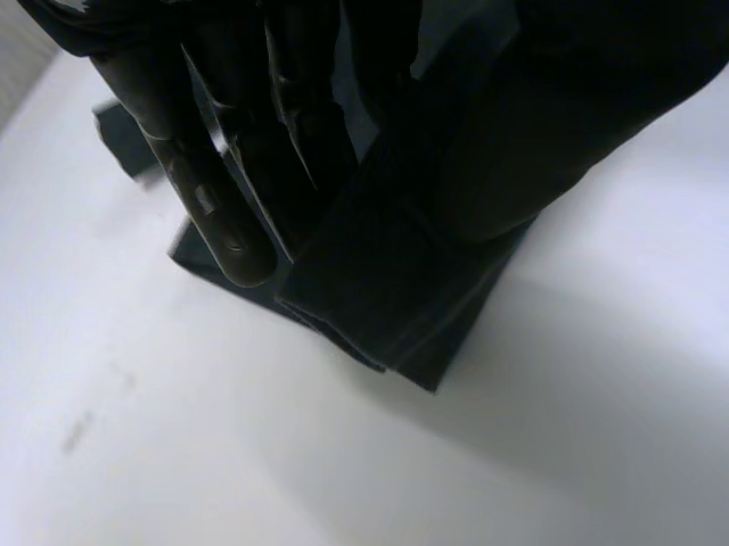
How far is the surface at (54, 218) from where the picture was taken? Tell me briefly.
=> Measured from the camera, the surface at (54, 218) is 653 mm away.
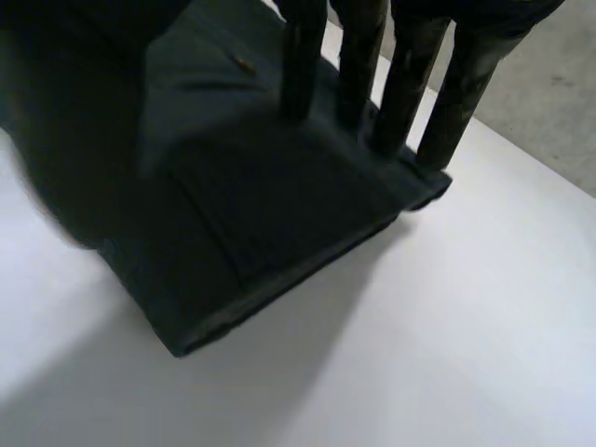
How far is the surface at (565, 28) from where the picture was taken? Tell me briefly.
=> Measured from the camera, the surface at (565, 28) is 516 mm away.
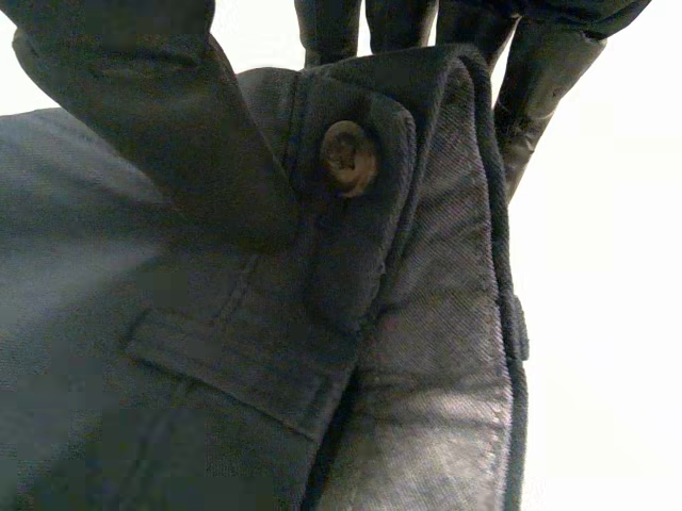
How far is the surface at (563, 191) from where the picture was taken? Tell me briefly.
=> Measured from the camera, the surface at (563, 191) is 585 mm away.
